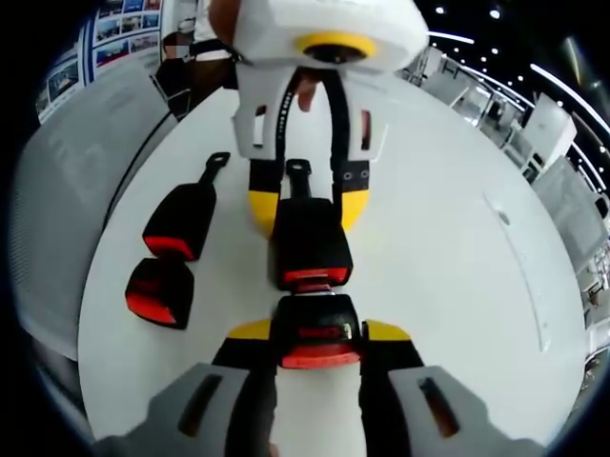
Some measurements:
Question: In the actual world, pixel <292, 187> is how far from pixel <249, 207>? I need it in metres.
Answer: distance from pixel <292, 187> to pixel <249, 207> is roughly 0.048 metres

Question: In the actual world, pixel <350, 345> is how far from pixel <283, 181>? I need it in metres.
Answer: distance from pixel <350, 345> to pixel <283, 181> is roughly 0.173 metres

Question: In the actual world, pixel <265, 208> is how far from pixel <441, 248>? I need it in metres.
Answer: distance from pixel <265, 208> to pixel <441, 248> is roughly 0.181 metres

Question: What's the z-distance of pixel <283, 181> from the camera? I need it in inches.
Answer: Relative to the camera, pixel <283, 181> sits at a depth of 8.4 inches.

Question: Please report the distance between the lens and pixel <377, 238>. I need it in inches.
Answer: From where the picture was taken, pixel <377, 238> is about 7.2 inches away.

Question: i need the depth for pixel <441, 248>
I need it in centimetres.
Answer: The distance between the lens and pixel <441, 248> is 18.4 centimetres.

